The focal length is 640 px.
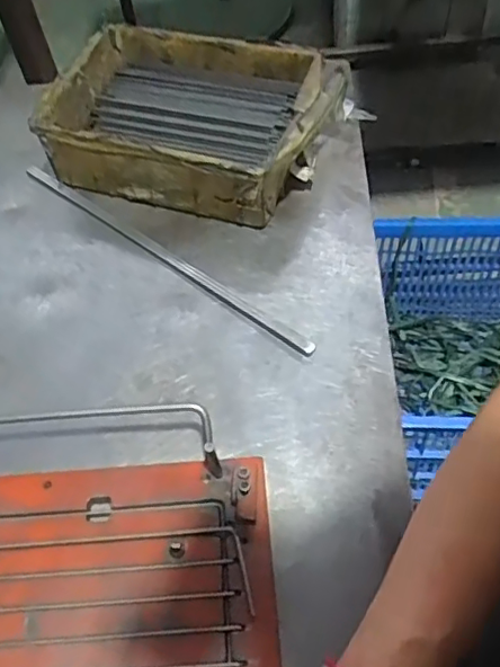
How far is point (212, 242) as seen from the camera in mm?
586

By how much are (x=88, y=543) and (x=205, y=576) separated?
0.083 m

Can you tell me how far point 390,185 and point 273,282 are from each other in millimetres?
1136

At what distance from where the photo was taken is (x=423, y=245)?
3.924 ft

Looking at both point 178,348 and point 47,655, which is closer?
point 47,655

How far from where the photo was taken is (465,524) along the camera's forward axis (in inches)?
13.69

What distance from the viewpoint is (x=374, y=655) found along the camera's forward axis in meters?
0.340

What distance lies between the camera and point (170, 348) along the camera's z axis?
20.95 inches

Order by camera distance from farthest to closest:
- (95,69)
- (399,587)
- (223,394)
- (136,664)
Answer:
(95,69), (223,394), (136,664), (399,587)

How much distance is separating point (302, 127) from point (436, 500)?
343 millimetres

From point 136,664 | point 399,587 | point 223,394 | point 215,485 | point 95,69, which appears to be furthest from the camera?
point 95,69

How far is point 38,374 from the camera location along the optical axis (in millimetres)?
516

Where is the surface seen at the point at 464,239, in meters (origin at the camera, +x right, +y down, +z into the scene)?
(0.397, -0.174, 1.199)

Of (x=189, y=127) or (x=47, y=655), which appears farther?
(x=189, y=127)

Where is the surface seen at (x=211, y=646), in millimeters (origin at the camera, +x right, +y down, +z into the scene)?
(-24, 192, 394)

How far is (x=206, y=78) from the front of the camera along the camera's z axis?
0.673 meters

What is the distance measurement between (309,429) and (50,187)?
362 millimetres

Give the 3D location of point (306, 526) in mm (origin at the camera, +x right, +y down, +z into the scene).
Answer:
(39, 134, 446)

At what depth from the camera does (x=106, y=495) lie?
451 millimetres

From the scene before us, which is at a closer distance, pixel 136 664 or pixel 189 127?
pixel 136 664

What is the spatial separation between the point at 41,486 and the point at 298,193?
1.164 ft

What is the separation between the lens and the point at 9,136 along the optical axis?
0.690m

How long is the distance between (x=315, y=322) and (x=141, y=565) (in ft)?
0.780
